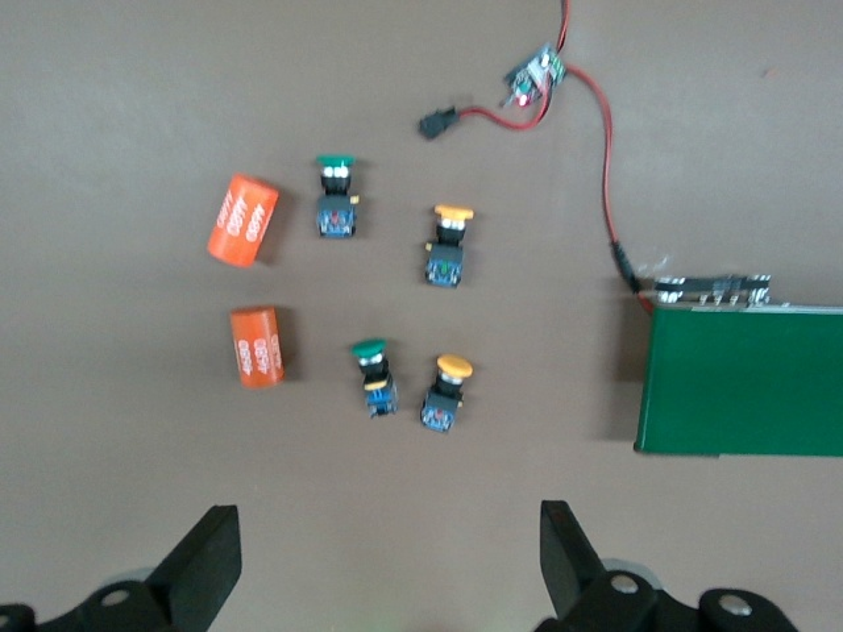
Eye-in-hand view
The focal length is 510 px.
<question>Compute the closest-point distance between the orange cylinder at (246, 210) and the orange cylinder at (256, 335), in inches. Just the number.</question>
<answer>1.7</answer>
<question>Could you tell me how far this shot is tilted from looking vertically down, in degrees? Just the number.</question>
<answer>13</answer>
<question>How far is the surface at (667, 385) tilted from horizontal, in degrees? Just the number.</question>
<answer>4</answer>
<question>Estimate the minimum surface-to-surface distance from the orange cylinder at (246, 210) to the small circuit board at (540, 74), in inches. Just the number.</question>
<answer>9.2</answer>
